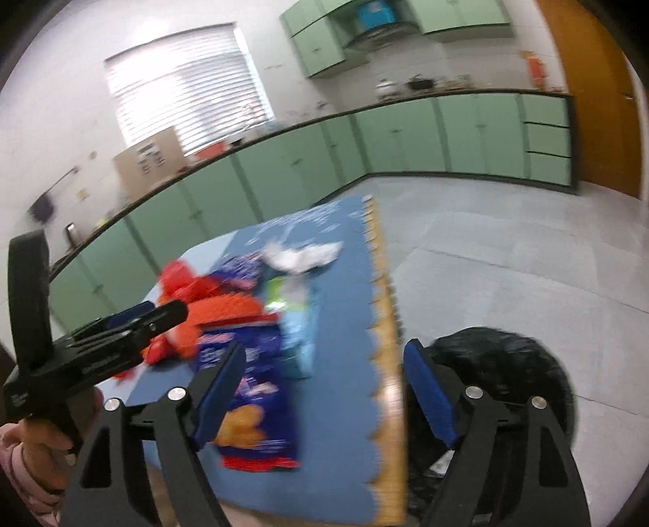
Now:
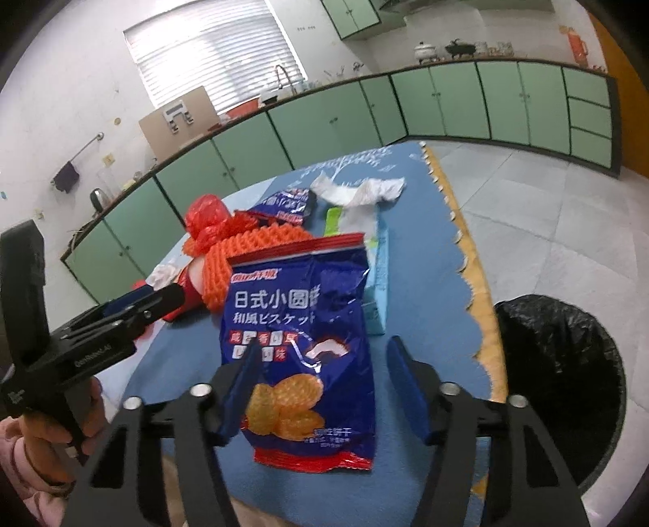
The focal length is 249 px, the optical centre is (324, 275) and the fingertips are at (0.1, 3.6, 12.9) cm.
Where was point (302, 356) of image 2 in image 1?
[249, 393]
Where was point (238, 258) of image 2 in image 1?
[200, 325]
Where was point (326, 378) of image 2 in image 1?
[266, 407]
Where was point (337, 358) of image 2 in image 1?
[272, 394]
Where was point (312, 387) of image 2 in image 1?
[257, 413]
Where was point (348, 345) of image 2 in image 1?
[277, 386]
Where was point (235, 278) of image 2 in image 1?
[198, 340]
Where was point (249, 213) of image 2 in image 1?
[211, 278]
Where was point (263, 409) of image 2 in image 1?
[224, 428]
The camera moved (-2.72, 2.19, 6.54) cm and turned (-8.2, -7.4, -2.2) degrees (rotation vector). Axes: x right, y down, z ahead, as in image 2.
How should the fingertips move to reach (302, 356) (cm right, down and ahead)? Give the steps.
In image 1: (249, 393)
Lens distortion: too large to triangulate
Estimated depth ~ 12.0 cm
Right of the camera ~ -1.1 cm
Down from the camera ~ 4.1 cm
Offset = (right, down, depth) - fingertips = (-1.1, 4.1, 12.0) - (0.1, 3.6, 12.9) = (-1.2, 0.5, -0.9) cm
If I closed now, would that point be between the fingertips? yes
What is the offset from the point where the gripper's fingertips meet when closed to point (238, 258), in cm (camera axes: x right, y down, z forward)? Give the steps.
In image 1: (200, 325)
Lens distortion: too large to triangulate
Estimated depth ~ 15.8 cm
Right of the camera ~ -5.7 cm
Down from the camera ~ -1.2 cm
Offset = (right, down, depth) - fingertips = (-5.7, -1.2, 15.8) - (0.1, 3.6, 12.9) = (-5.8, -4.8, 2.9) cm
If I closed now, would that point be between the fingertips? no
